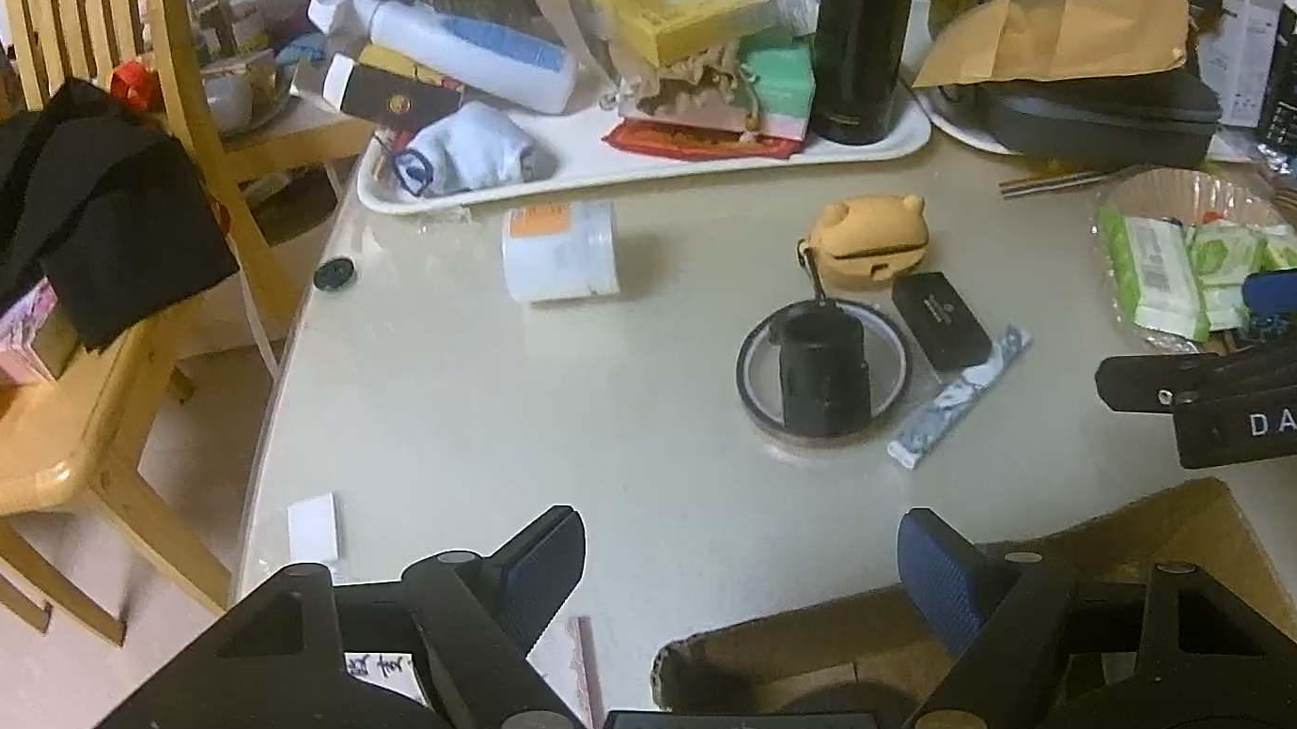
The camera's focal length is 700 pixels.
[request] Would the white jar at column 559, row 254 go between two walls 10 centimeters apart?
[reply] yes
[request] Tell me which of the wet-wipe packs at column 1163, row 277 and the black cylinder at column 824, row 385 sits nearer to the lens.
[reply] the black cylinder
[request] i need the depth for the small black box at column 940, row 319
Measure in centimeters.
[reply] 36.5 centimeters
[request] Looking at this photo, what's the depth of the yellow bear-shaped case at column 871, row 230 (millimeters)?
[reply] 371 millimeters
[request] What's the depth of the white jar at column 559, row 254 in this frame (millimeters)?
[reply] 357 millimeters
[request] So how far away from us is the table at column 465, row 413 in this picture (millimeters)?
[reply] 344 millimeters
